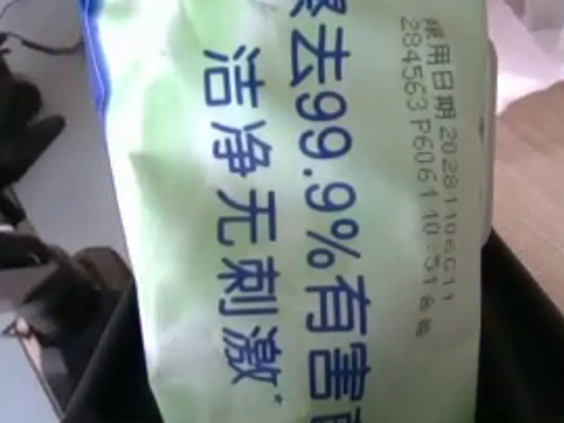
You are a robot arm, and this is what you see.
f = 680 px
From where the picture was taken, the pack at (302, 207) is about 7.2cm away.
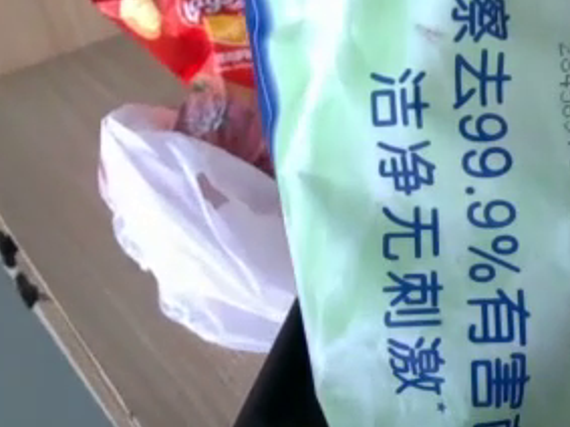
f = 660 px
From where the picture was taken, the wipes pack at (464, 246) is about 6.8cm away.
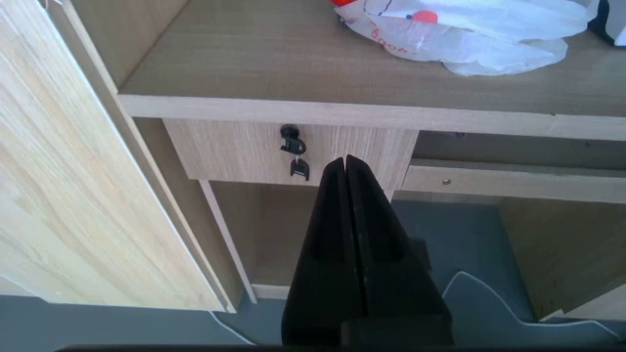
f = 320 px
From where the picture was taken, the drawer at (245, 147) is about 39.1cm away.
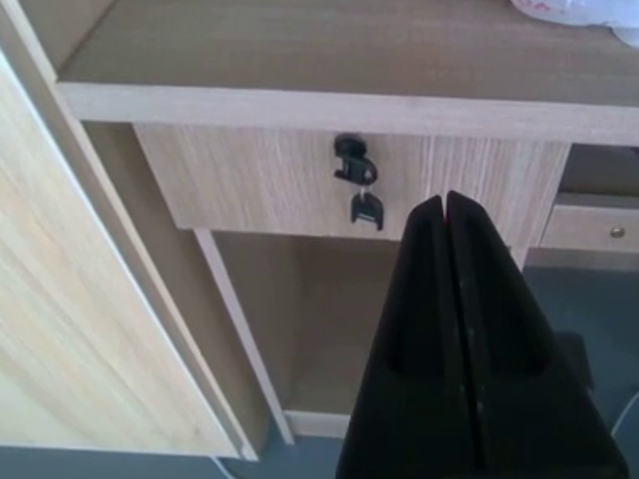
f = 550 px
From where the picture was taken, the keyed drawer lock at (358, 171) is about 36.8cm away.
